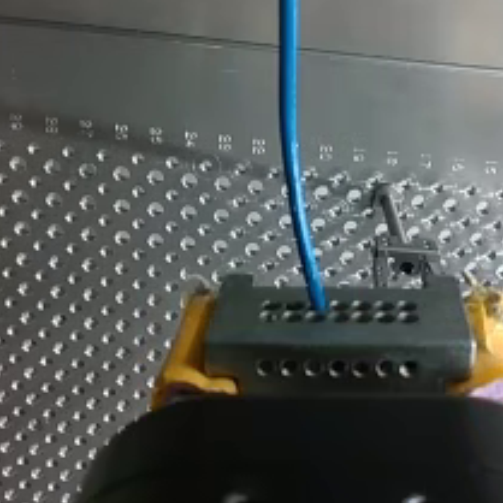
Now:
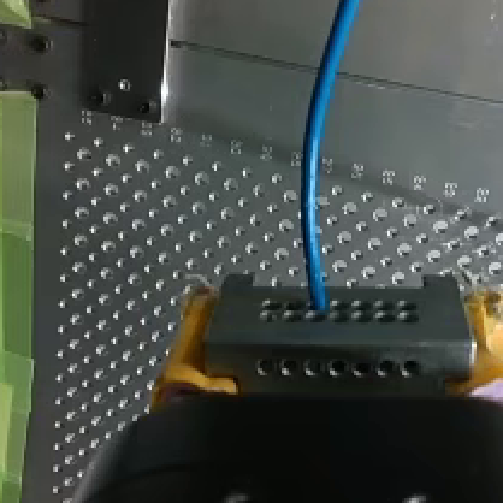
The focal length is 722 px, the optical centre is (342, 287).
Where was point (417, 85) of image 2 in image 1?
[168, 32]
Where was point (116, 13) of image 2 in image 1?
out of view
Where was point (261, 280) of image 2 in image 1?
[40, 263]
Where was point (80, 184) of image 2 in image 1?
out of view
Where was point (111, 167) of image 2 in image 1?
out of view
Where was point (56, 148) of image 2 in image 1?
out of view
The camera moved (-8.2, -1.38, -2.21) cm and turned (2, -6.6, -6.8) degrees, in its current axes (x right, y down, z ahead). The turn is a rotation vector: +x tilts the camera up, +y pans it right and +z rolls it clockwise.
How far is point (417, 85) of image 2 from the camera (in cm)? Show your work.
In image 1: (168, 32)
Lens distortion: small
Without the rotation = (168, 32) rotated by (-2, 6.6, 6.8) degrees = (284, 51)
Disparity in x = 284 - 417 = -133 px
Pixels from centre = 284 - 342 = -58 px
Depth = (focal length * move right - pixels from centre * move ahead) / disparity = (722 * (-8.2) - (-58) * (-2.21)) / (-133) = (-5920.4 - 128.18) / (-133) = -6048.58 / (-133) = 45.5 cm
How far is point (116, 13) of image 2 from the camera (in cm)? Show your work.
In image 1: out of view, so can't triangulate
Depth by eye ≈ 45.6 cm
